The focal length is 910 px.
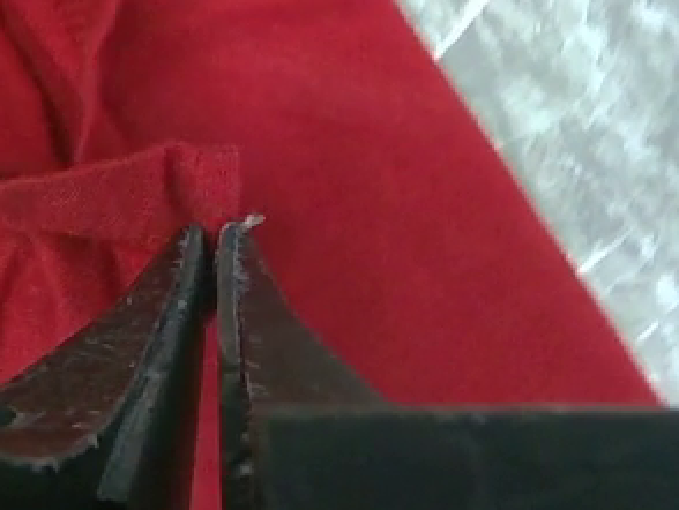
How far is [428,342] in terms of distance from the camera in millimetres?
212

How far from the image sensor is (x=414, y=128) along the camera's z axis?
0.652ft

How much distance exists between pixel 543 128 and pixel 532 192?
1.6 cm

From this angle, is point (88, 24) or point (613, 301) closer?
point (88, 24)

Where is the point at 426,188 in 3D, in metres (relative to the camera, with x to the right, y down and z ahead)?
(0.019, -0.015, 0.203)

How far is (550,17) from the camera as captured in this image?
0.690 ft

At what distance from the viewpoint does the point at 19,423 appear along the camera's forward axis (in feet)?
0.241

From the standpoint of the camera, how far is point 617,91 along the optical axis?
0.719ft

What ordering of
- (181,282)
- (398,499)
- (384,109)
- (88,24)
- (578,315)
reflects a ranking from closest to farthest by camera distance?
(398,499) < (181,282) < (88,24) < (384,109) < (578,315)

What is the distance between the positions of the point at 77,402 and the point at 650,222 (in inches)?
7.10

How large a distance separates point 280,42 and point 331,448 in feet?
0.527

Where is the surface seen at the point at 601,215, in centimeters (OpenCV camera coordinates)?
(6.3, -1.0, 22.7)

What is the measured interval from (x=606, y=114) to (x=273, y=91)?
0.083 metres

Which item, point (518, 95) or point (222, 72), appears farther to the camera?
point (518, 95)

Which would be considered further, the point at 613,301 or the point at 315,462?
the point at 613,301

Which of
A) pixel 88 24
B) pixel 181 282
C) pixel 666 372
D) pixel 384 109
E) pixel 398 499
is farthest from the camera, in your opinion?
pixel 666 372

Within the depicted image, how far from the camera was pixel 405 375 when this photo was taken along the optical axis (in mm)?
212

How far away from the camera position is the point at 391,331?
0.209m

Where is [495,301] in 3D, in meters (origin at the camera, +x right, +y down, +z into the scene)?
(0.035, 0.010, 0.214)

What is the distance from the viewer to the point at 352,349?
0.208 meters

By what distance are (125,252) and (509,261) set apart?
8.7cm

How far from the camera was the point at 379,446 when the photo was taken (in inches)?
1.36
